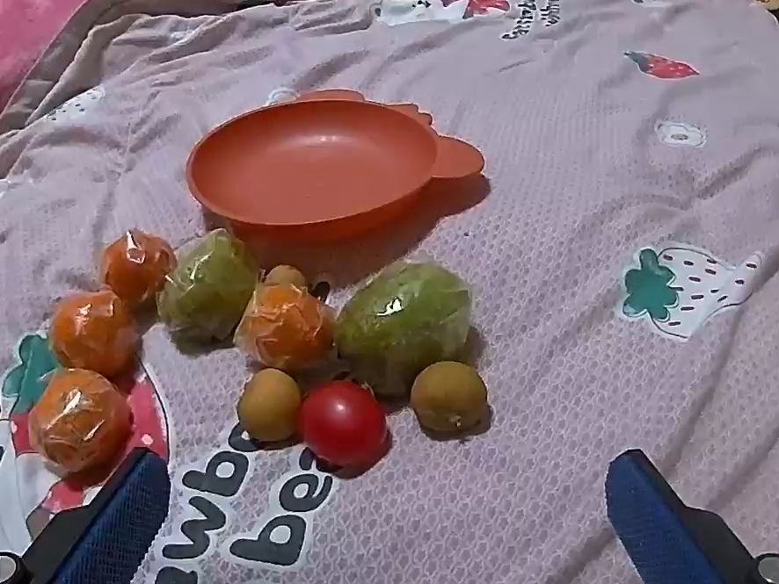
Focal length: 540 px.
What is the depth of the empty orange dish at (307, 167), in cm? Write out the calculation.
Real size ≈ 13.8 cm
Edge pixels: (199, 202), (439, 137)
Size in the image = √((439 − 199)² + (202 − 137)²) = 249 px
Distance from the camera = focal length × real size / size in the image = 540 × 13.8 / 249 = 29.9 cm
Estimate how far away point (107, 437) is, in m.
0.183
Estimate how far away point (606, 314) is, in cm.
20.3
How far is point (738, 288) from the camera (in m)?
0.187
